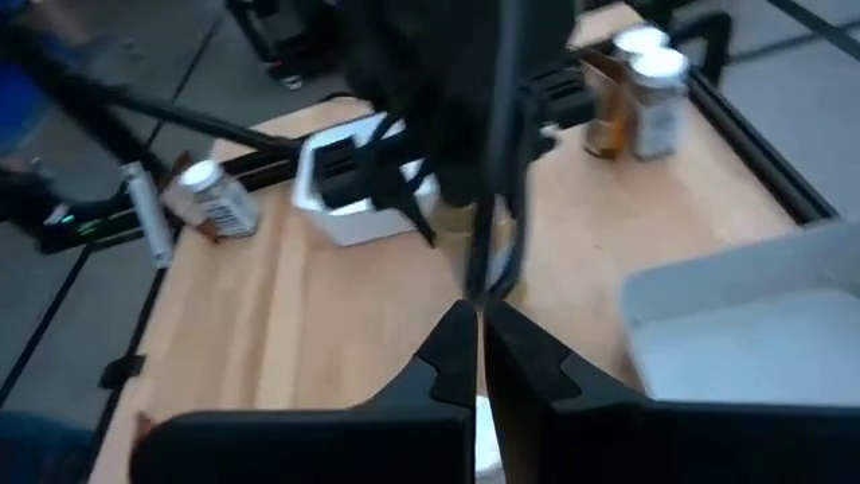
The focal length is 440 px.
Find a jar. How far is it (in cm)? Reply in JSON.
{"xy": [661, 66], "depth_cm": 40.5}
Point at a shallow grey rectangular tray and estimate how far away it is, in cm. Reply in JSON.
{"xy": [742, 316], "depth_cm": 34.8}
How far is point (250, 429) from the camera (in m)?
0.04
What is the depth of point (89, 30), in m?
3.75
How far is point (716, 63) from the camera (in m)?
0.57
